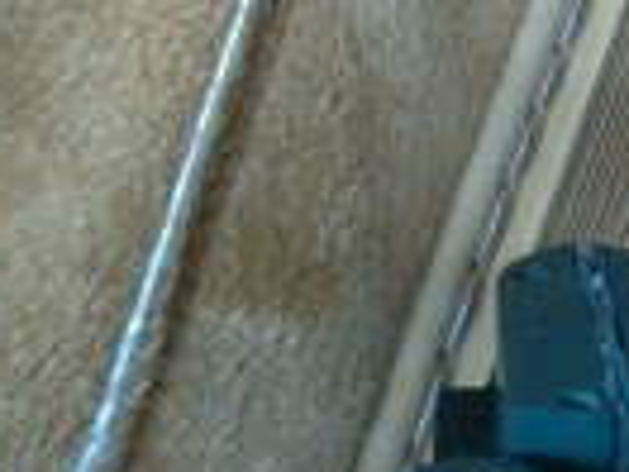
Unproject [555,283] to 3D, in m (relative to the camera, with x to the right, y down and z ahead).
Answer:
(0.024, 0.005, 0.101)

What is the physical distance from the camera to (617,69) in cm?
11.3

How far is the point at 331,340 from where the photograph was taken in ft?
0.400

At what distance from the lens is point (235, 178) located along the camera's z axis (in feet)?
0.406

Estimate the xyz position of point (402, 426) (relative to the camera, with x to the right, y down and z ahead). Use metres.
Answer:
(0.011, 0.023, 0.127)

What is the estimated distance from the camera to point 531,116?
0.119m

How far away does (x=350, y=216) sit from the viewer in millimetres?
120

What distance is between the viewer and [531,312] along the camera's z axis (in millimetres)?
92

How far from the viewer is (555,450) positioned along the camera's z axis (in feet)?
0.249

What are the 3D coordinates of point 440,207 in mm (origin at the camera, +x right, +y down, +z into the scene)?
(15, -3, 123)

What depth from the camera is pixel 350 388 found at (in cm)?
12.4

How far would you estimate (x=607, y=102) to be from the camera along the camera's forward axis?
113 mm
